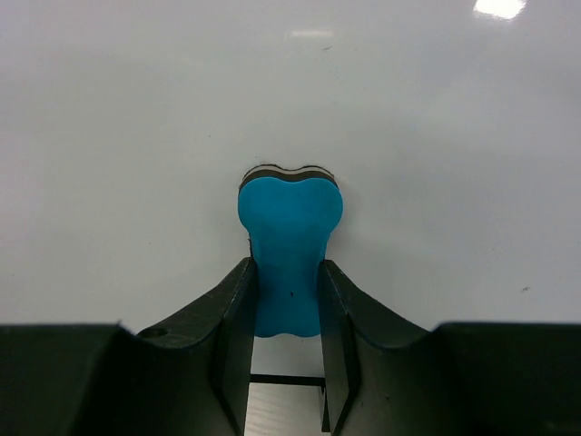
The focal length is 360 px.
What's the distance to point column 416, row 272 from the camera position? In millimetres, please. 166 mm
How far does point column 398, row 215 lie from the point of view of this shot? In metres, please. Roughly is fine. 0.16 m
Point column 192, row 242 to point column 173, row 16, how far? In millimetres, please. 88 mm
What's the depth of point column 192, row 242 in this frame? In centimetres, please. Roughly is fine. 16 cm
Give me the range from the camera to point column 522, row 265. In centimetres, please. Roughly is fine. 17 cm
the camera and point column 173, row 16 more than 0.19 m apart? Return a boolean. False
